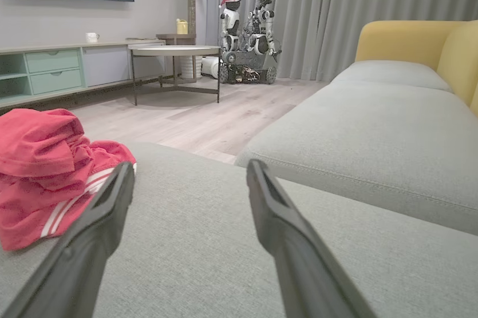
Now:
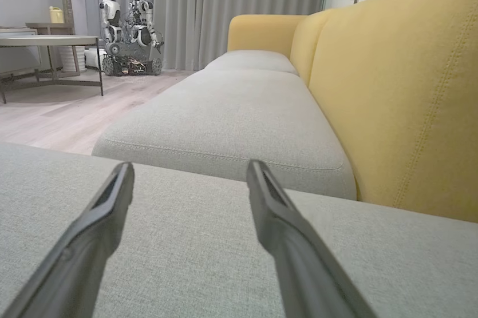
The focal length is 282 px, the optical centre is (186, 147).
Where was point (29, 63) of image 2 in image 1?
[157, 70]
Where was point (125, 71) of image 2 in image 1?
[239, 79]
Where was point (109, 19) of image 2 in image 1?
[228, 29]
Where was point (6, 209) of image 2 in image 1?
[206, 213]
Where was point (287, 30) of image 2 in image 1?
[435, 39]
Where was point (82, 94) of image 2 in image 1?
[199, 100]
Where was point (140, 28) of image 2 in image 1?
[258, 37]
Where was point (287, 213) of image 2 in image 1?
on the gripper
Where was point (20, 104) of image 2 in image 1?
[148, 107]
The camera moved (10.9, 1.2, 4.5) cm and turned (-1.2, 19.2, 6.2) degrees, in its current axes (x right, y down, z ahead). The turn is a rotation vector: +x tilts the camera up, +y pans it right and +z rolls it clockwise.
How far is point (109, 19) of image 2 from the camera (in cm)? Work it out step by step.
Match in image 1: (228, 29)
Lens distortion: small
Without the rotation = (228, 29) rotated by (1.2, -19.2, -6.2) degrees = (119, 21)
Disparity in x = 119 - 109 = 10 px
Pixels from centre = 119 - 186 = -67 px
Depth = (focal length × move right - pixels from centre × move ahead) / disparity = (282 × 10.9 - (-67) × 4.5) / 10 = (3073.8 - (-301.5)) / 10 = 3375.3 / 10 = 337.5 cm
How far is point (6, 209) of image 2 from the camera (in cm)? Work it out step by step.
Match in image 1: (206, 213)
Lens distortion: small
Without the rotation = (206, 213) rotated by (1.2, -19.2, -6.2) degrees = (117, 211)
Disparity in x = 117 - 6 = 111 px
Pixels from centre = 117 - 186 = -69 px
Depth = (focal length × move right - pixels from centre × move ahead) / disparity = (282 × 10.9 - (-69) × 4.5) / 111 = (3073.8 - (-310.5)) / 111 = 3384.3 / 111 = 30.5 cm
